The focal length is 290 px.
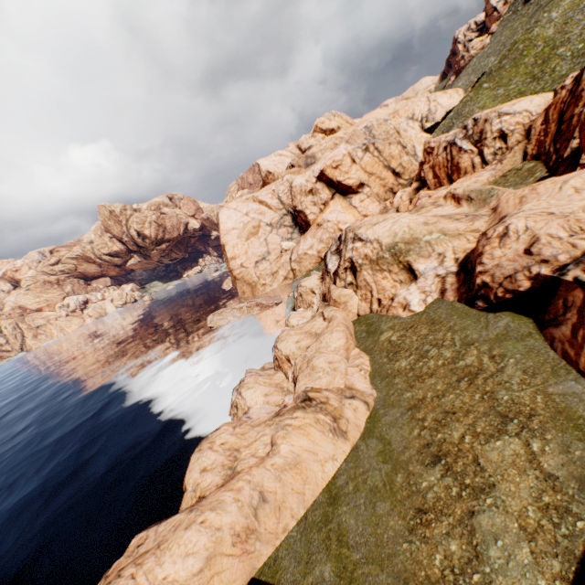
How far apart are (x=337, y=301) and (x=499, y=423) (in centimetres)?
1644

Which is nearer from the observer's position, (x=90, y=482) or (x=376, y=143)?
(x=90, y=482)

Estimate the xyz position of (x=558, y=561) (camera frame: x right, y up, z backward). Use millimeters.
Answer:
(6709, -6802, -7391)

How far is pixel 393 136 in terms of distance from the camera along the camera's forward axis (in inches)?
2344

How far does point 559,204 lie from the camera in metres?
16.6

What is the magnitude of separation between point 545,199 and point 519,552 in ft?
64.5

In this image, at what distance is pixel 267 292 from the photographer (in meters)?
57.8

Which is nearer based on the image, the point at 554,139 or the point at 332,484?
the point at 332,484

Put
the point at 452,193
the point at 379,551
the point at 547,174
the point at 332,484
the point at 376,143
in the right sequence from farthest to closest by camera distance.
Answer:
the point at 376,143 > the point at 452,193 > the point at 547,174 > the point at 332,484 > the point at 379,551

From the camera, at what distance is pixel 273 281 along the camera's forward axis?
197ft

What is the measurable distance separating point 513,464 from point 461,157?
1671 inches

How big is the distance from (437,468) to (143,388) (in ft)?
114

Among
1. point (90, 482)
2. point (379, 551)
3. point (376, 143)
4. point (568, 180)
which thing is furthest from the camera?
point (376, 143)

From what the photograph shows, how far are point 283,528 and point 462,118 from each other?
7459 cm

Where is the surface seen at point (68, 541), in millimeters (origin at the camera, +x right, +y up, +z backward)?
(-13761, -15275, -17938)

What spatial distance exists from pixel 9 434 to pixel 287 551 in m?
46.8

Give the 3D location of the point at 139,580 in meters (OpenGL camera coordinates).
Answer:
(-4.62, -8.70, -8.83)

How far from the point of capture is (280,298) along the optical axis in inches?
1983

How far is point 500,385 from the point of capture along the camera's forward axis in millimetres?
12570

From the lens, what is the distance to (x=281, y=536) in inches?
421

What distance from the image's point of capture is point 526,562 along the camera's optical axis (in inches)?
303

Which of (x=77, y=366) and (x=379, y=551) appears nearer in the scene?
(x=379, y=551)

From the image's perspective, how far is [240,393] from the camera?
2270cm
